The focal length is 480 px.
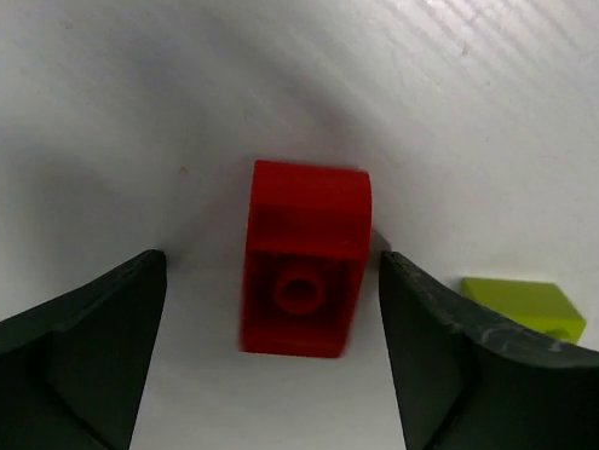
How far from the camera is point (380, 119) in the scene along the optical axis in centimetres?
12.9

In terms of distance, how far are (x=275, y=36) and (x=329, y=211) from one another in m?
0.046

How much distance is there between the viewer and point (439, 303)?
3.92 inches

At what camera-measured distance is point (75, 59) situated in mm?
119

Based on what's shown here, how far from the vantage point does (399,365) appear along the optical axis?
120 mm

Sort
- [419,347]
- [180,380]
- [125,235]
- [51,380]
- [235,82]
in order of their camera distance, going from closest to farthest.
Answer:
[51,380], [419,347], [235,82], [125,235], [180,380]

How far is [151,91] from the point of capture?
4.87 inches

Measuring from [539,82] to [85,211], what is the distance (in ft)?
0.437

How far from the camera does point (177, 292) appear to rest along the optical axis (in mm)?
156

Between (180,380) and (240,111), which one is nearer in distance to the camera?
(240,111)

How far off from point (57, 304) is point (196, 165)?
2.14 inches

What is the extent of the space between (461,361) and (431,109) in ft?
0.244

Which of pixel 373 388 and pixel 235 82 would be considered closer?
pixel 235 82

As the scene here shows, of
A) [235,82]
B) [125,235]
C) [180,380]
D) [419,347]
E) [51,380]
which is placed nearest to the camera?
[51,380]

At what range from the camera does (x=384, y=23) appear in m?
0.117

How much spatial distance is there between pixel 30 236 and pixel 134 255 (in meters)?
0.032

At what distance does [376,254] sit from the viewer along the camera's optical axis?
0.495ft

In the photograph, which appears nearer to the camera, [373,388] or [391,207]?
[391,207]

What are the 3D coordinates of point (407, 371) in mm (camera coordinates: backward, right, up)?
(-111, 25, -34)

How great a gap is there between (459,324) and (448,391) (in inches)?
0.47

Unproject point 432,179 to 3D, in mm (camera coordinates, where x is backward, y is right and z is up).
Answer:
(-139, 39, 13)

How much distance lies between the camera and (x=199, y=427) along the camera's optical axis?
18.9 centimetres

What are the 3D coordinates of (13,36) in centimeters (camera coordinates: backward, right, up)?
(-11.6, -7.2, 4.8)
